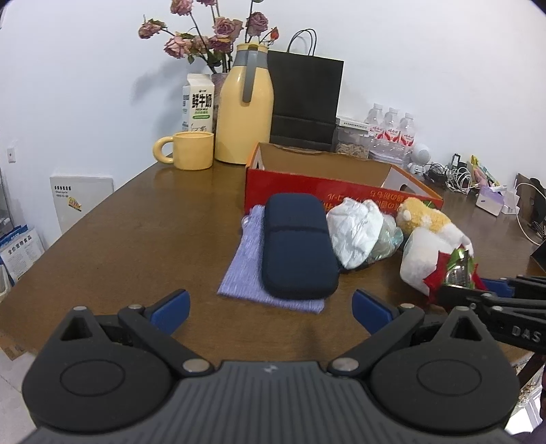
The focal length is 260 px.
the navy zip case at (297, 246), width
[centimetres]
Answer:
Best guess: 7.0 centimetres.
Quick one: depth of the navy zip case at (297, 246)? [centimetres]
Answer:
Roughly 25.0 centimetres.
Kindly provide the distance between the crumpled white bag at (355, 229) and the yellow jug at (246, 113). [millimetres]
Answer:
About 418 millimetres, straight-line.
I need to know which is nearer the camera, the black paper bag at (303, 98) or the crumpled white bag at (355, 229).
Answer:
Pretty sure it's the crumpled white bag.
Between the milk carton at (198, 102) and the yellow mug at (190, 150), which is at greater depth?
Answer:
I think the milk carton.
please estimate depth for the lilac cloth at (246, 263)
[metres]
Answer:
Looks like 0.262 metres.
